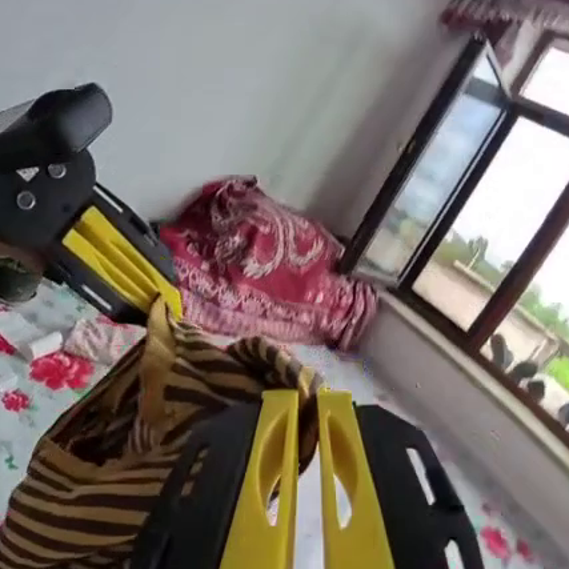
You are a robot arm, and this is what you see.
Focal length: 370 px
> Give the depth of the point at (x=129, y=127) relative to the camera.
[A] 0.7 metres
[B] 1.3 metres
B
> Give the depth of the point at (x=395, y=321) relative to the camera.
[A] 0.2 metres
[B] 0.8 metres
[C] 0.4 metres
[D] 1.8 metres
D
> Give the depth of the point at (x=95, y=332) relative to the camera.
[A] 0.5 metres
[B] 1.0 metres
[C] 0.2 metres
B
> Give the depth of the point at (x=539, y=444) relative to the camera.
[A] 2.3 metres
[B] 1.2 metres
B
